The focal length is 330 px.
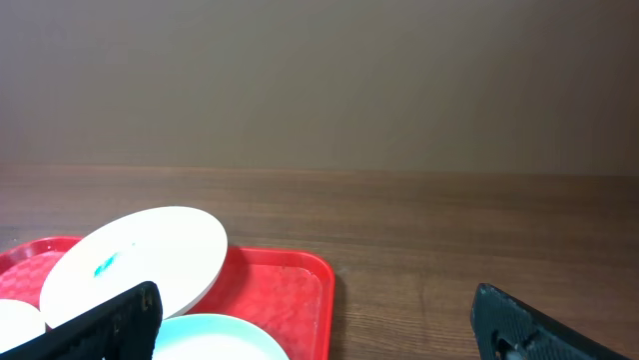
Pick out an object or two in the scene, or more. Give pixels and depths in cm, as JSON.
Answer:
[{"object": "white plate", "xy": [151, 261], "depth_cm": 38.8}]

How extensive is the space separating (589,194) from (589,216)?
0.08m

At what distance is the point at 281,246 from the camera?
0.42 m

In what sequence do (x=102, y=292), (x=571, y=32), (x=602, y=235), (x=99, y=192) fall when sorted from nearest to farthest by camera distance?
(x=102, y=292)
(x=602, y=235)
(x=571, y=32)
(x=99, y=192)

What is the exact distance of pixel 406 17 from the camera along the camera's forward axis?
0.50 m

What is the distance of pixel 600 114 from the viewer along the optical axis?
0.52m

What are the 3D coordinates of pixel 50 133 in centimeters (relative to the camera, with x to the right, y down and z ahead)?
(-55.3, -9.4, 66.6)

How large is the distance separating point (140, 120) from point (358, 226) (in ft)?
1.56

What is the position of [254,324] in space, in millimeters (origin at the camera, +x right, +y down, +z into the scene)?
(-54, 127, 281)

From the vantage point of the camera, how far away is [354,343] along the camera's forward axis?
291 millimetres

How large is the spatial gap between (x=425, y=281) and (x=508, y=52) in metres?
0.39

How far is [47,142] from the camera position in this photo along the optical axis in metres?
0.68

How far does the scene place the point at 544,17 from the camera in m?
0.47

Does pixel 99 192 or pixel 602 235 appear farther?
pixel 99 192

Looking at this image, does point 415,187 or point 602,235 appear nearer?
point 602,235

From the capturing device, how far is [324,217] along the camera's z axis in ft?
1.57

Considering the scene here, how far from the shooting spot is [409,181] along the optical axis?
57.2 cm

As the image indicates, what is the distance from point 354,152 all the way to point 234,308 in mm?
366
